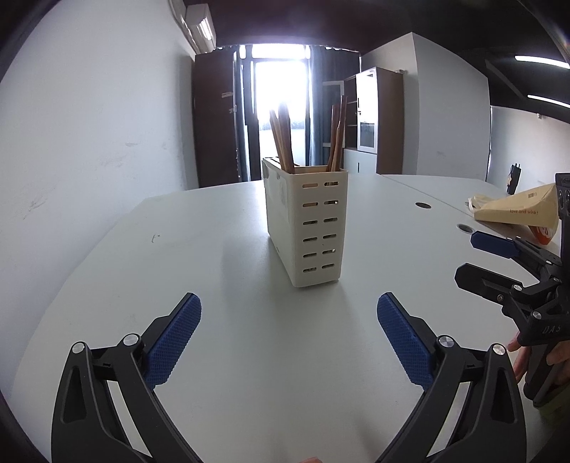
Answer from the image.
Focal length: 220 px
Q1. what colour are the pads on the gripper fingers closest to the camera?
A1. They're dark blue.

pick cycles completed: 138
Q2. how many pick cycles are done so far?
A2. 138 pick cycles are done.

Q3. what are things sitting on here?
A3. They're on a big, smooth white tabletop.

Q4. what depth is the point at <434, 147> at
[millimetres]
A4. About 1887 mm from the camera.

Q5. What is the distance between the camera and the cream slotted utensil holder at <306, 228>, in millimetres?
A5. Somewhere near 264 mm.

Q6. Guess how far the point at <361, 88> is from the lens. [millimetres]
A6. Close to 2050 mm.

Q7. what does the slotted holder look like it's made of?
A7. Plastic, by the look of it

